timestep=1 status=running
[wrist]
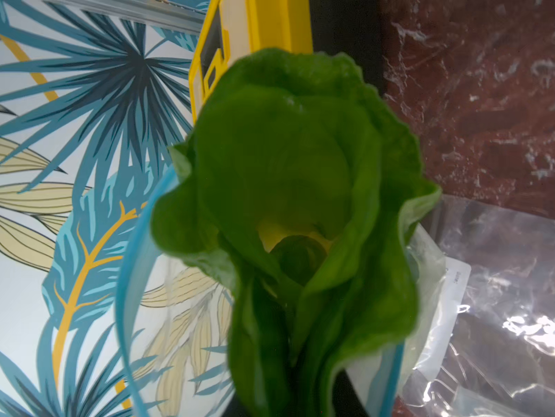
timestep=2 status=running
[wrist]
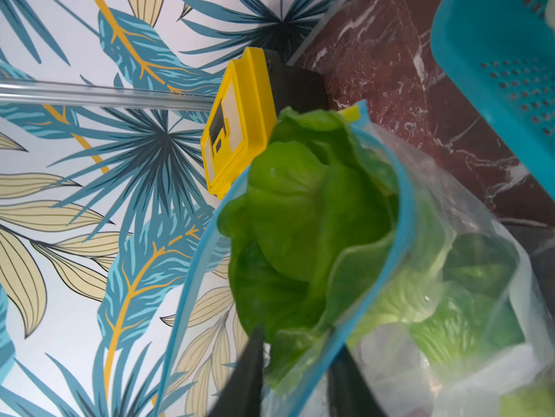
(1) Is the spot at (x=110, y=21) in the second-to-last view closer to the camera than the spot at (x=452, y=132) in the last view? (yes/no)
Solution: no
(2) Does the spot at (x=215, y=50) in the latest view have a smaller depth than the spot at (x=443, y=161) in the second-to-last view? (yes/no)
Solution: no
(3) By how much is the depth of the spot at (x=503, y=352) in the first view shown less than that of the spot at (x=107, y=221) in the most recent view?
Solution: 37.2 cm
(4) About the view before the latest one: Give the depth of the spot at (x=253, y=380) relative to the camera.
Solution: ~6.5 cm
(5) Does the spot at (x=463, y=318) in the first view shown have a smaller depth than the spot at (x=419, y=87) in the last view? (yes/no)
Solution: yes
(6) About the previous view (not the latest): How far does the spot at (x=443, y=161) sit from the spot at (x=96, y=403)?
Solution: ~73.3 cm
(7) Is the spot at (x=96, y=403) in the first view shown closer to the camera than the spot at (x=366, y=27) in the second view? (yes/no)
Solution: no
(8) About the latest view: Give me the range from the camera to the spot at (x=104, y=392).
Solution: ~56.3 cm
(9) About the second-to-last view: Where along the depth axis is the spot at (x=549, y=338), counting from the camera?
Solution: ~18.8 cm
